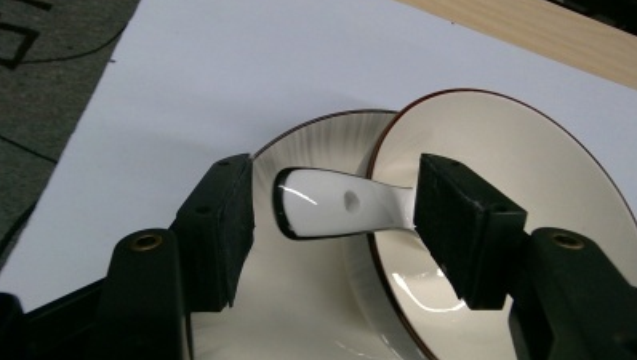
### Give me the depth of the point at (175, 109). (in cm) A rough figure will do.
17 cm

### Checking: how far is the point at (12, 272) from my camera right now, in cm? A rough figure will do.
13 cm

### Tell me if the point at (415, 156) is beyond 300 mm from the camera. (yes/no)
no

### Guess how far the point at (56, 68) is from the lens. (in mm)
791 mm

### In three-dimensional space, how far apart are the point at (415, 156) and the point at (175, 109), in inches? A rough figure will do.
5 in

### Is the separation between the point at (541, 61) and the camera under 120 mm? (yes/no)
no

